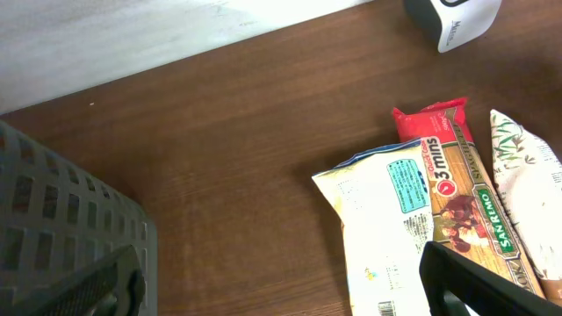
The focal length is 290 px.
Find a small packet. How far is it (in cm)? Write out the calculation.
Position in the image: (373, 188)
Opposite edges: (344, 242), (432, 225)
Size in pixels = sqrt((432 - 344)^2 + (242 - 225)^2) = 90 px
Physical size ≈ 9.5 cm
Depth = focal length * physical size / size in pixels = 290 * 9.5 / 90 = 30.6 cm
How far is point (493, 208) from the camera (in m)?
0.303
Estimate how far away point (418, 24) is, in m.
0.448
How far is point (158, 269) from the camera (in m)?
0.373
